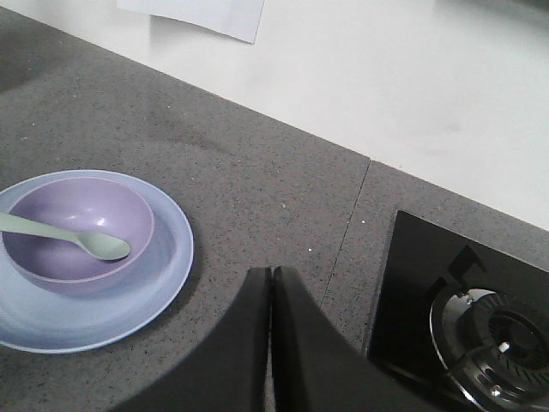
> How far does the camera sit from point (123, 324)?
approx. 0.382 m
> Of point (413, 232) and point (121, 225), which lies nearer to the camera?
point (121, 225)
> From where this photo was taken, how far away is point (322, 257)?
approx. 0.508 m
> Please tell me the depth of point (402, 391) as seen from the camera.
approx. 0.065 m
